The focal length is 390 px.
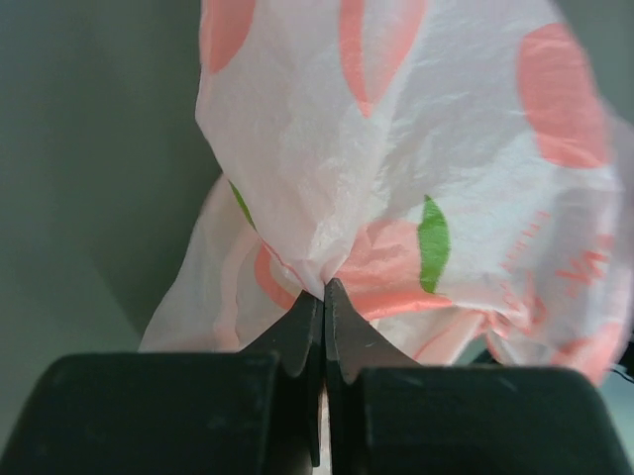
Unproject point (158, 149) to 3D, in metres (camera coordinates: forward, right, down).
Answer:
(0.250, -0.107, -0.057)

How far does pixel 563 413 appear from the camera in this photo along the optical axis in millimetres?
31

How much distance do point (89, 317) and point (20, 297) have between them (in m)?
0.039

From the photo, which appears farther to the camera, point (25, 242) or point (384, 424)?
point (25, 242)

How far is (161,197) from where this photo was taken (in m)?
0.255

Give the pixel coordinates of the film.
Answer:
(396,148)

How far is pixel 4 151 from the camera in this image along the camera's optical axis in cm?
21.3

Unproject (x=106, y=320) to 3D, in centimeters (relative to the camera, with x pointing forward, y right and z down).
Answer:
(24.9, -14.0, 5.3)

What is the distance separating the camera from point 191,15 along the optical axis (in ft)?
0.816

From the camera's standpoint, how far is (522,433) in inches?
1.17

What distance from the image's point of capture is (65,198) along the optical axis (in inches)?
9.04

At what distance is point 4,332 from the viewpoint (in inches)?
8.82

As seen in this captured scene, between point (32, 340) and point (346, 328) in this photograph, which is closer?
point (346, 328)

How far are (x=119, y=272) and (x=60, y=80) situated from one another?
11.8 cm

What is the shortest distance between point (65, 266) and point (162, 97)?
0.399ft

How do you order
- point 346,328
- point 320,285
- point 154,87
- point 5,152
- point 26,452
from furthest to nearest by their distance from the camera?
1. point 154,87
2. point 5,152
3. point 320,285
4. point 346,328
5. point 26,452

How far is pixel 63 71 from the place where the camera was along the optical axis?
22.1 cm

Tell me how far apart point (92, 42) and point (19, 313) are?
16.6 cm
